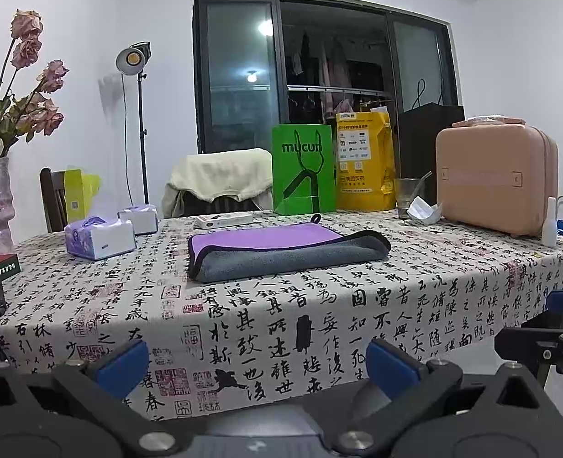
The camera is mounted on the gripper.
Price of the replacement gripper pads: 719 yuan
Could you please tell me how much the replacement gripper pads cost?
719 yuan
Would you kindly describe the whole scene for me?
A table covered with a cloth printed with Chinese calligraphy stands in a room with white walls, with a folded purple and grey cloth lying in the middle. Around it are tissue packs, a green bag, a yellow bag, a pink case and a vase of pink flowers, with a dark-framed window and a lamp on a stand behind. Black gripper parts with blue pads can be seen along the bottom edge.
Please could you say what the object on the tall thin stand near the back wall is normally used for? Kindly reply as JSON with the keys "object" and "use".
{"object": "lamp", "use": "giving light"}
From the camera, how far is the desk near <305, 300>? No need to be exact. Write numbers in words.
Thirty-six centimetres.
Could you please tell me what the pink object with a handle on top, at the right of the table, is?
A small hard-shell case
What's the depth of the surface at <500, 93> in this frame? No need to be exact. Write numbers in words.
Two hundred sixty-two centimetres.
